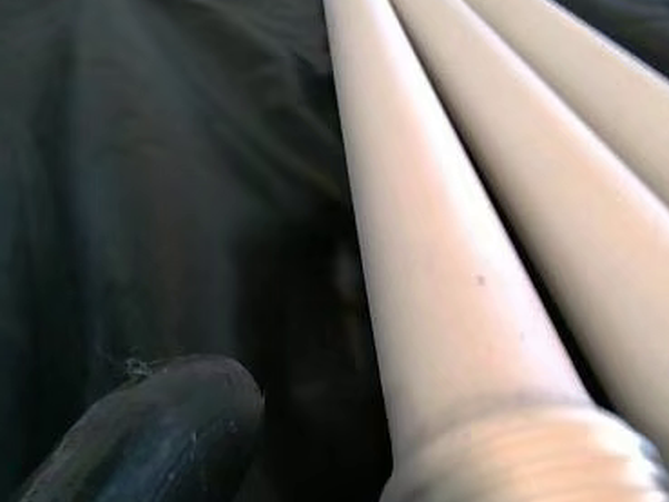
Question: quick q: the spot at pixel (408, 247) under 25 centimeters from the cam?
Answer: yes

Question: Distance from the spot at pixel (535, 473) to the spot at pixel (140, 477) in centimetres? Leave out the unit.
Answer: 5.1

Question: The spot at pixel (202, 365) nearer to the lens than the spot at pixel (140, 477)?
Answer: no

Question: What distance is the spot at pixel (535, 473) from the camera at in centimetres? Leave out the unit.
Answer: 9.3

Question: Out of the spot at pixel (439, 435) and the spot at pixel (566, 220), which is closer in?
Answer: spot at pixel (439, 435)

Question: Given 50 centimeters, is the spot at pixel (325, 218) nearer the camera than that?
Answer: yes

